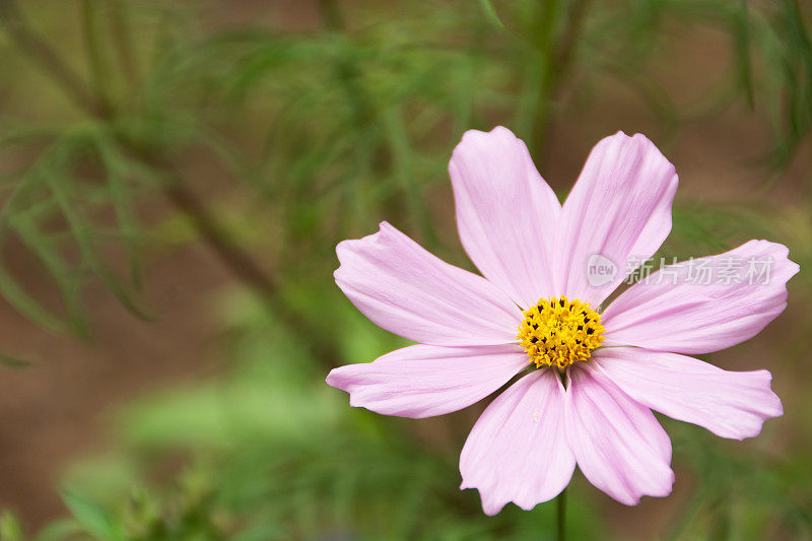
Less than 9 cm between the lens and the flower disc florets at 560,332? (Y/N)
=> N
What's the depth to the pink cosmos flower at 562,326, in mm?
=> 205
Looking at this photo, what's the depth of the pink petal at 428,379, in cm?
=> 19.7
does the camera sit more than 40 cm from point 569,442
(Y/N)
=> N
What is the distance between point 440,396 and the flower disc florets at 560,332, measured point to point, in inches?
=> 0.9
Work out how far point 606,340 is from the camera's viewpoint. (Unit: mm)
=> 208
